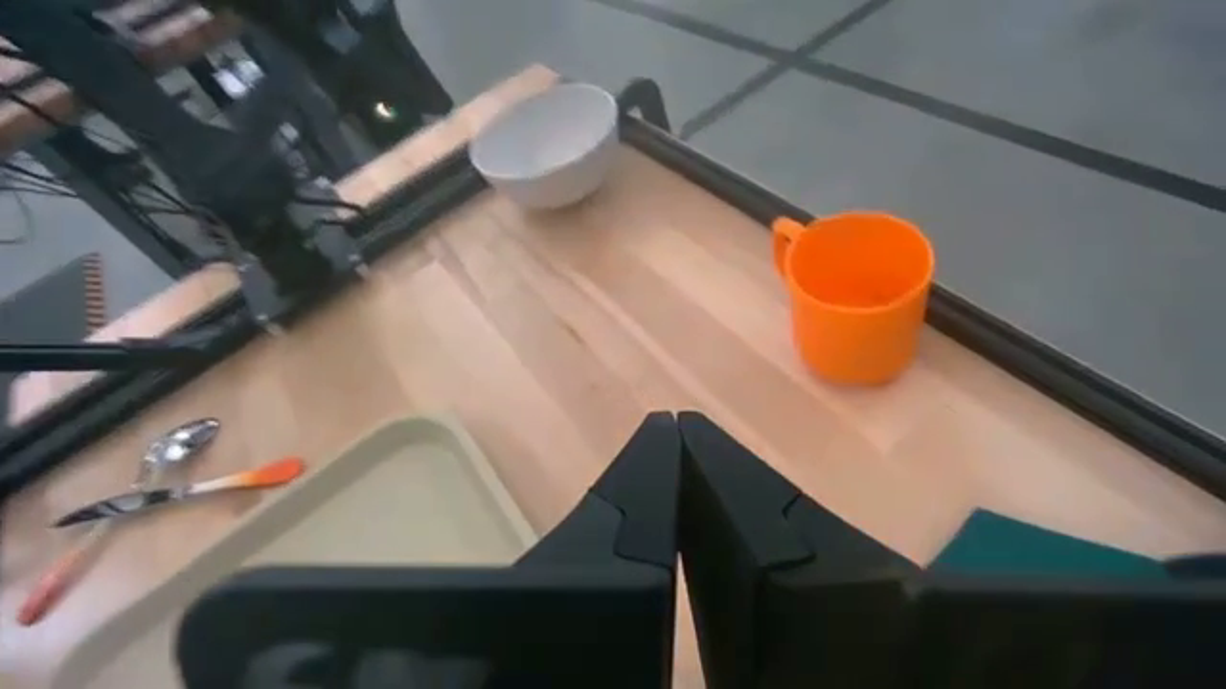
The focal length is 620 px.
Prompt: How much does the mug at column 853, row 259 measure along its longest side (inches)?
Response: That's around 4.6in.

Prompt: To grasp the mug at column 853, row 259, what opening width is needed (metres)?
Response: About 0.080m across.

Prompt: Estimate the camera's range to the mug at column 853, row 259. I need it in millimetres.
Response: Its depth is about 430mm.

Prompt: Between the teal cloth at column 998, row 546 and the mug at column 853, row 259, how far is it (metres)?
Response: About 0.199m.

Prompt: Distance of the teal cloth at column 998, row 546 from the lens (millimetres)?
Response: The camera is 345mm from the teal cloth at column 998, row 546.

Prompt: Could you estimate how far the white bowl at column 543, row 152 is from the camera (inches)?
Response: I'd estimate 26.0in.

